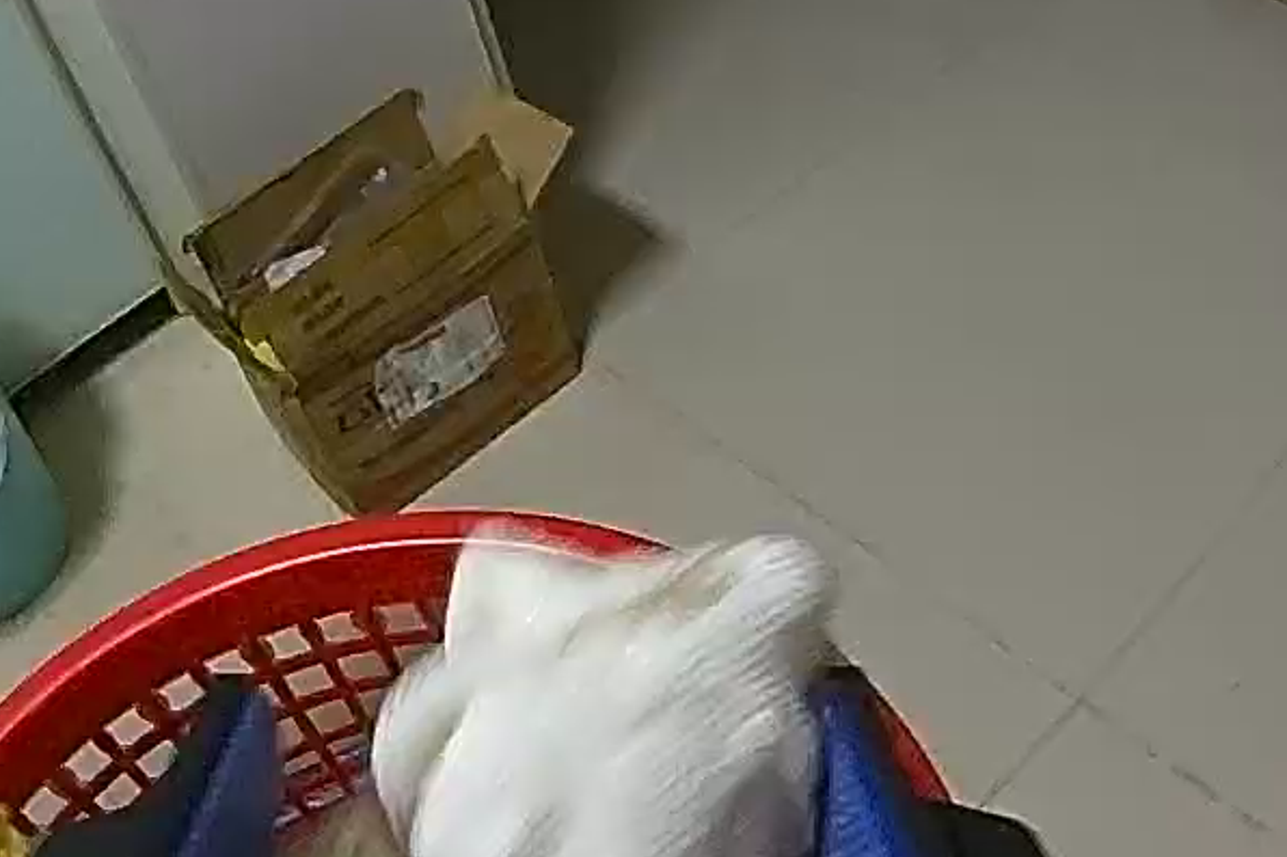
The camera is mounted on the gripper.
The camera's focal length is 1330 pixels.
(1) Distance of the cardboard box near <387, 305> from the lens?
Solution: 1087 millimetres
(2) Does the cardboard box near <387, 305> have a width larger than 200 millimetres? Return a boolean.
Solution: True
